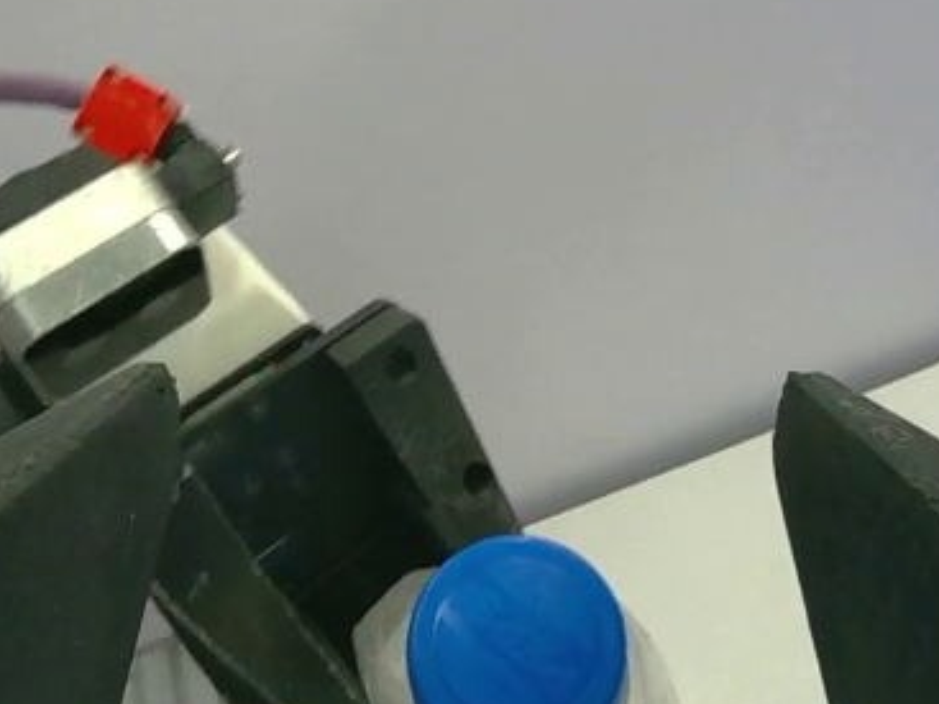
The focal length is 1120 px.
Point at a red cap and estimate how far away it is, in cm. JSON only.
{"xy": [124, 119], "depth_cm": 23.9}
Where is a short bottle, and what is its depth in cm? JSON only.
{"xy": [523, 697], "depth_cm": 14.3}
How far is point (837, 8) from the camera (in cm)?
83.5
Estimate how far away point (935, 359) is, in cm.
106.3
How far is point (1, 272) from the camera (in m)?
0.214
